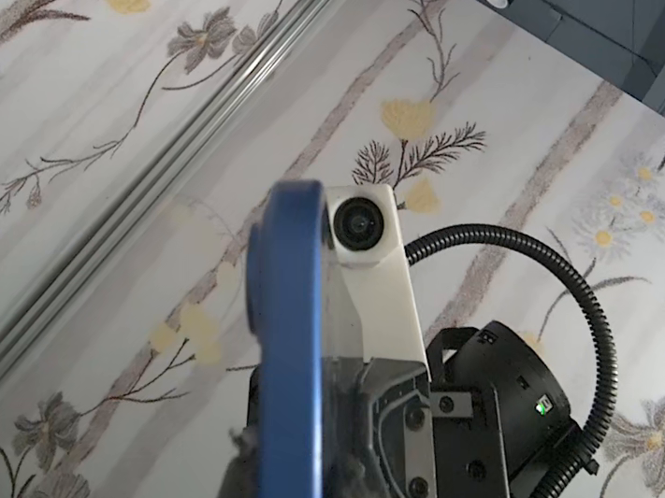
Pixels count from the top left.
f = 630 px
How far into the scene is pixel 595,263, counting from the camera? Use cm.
Approximately 84.2 centimeters.
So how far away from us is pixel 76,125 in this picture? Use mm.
Approximately 779 millimeters.
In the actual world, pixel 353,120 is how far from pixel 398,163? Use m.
About 0.096 meters.
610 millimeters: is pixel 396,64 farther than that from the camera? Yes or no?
Yes
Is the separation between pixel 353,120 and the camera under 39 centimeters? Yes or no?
No
